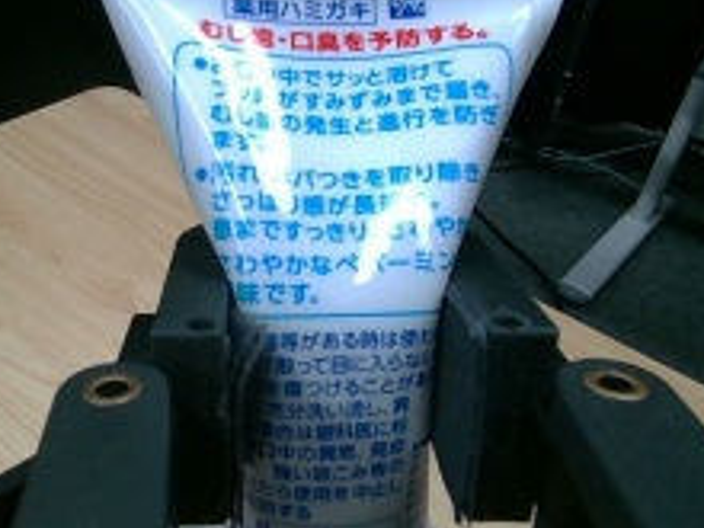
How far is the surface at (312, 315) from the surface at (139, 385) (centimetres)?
approx. 2.2 cm
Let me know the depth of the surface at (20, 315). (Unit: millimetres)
approx. 390 mm
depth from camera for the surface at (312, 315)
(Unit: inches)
approx. 3.2 in
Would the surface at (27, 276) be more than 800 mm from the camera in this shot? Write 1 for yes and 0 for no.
0
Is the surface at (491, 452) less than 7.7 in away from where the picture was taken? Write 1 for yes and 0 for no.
1
